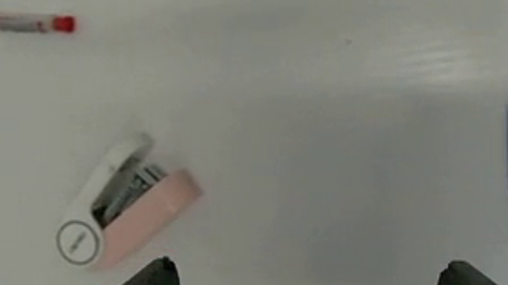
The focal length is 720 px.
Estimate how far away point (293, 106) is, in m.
0.321
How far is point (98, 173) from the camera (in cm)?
32.0
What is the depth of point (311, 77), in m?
0.317
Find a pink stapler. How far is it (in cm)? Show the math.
Position in the image: (129, 198)
Opposite edges: (67, 261), (160, 167)
Size in pixels = √((160 − 67)² + (261 − 167)²) = 132 px
Actual size ≈ 6.1 cm
Depth = focal length × actual size ÷ size in pixels = 720 × 6.1 ÷ 132 = 33.3 cm
